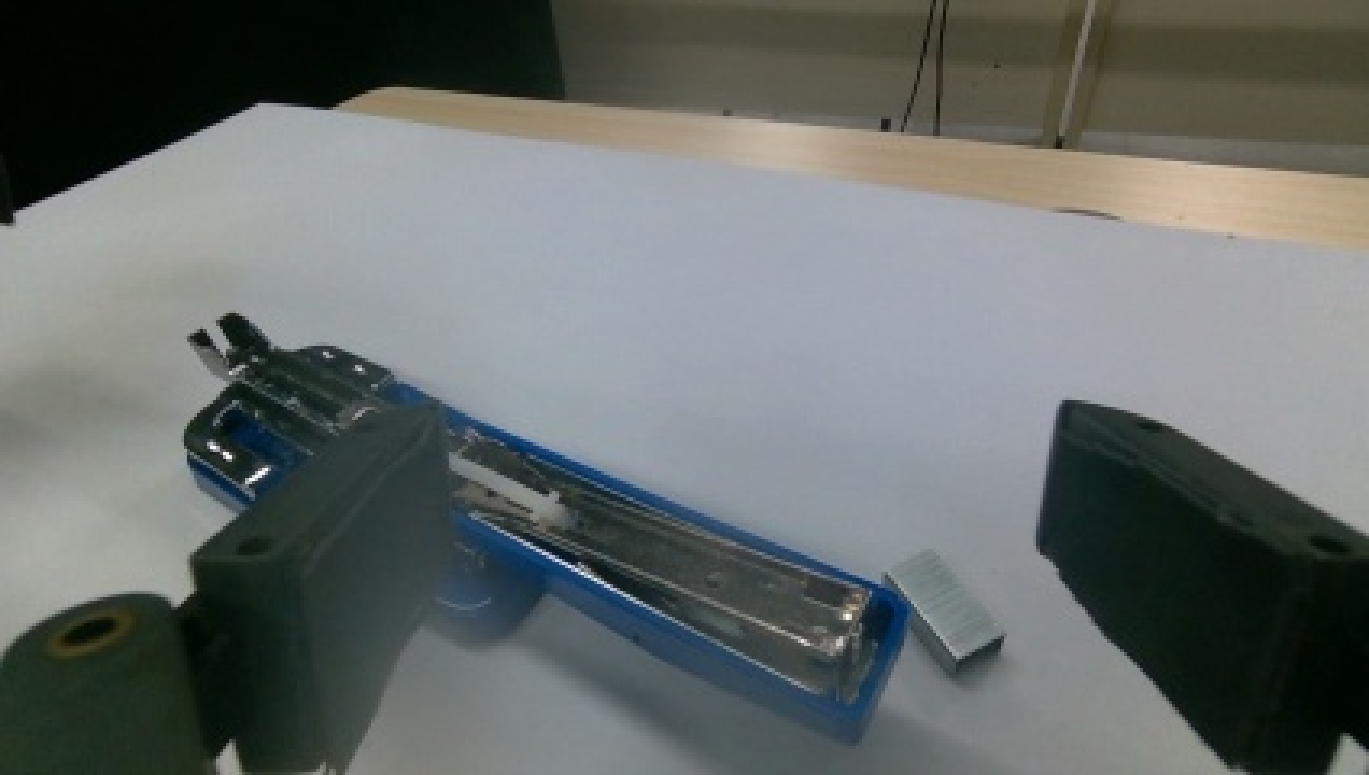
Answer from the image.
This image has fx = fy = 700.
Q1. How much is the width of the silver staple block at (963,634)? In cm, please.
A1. 1.3 centimetres

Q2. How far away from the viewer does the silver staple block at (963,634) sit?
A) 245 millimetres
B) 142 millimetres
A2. B

